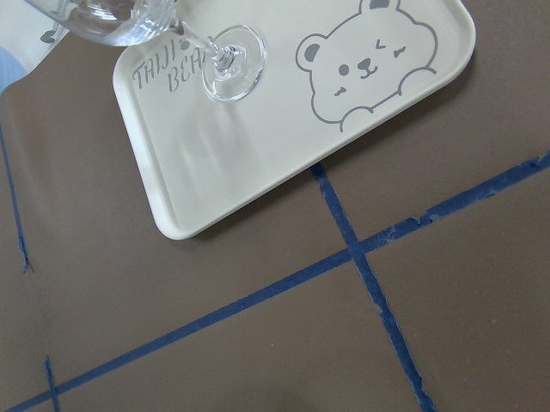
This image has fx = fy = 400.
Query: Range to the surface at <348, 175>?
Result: Around 0.307m.
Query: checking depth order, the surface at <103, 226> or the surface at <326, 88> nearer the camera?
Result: That's the surface at <326, 88>.
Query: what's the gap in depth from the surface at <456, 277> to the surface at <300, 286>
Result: Something like 0.054m.
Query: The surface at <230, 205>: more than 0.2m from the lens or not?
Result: yes
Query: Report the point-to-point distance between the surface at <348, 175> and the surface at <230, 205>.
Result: Best guess: 0.110m.
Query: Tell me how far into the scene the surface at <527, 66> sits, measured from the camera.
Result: About 0.255m.
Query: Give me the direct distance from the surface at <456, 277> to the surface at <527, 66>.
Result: 0.144m or so.
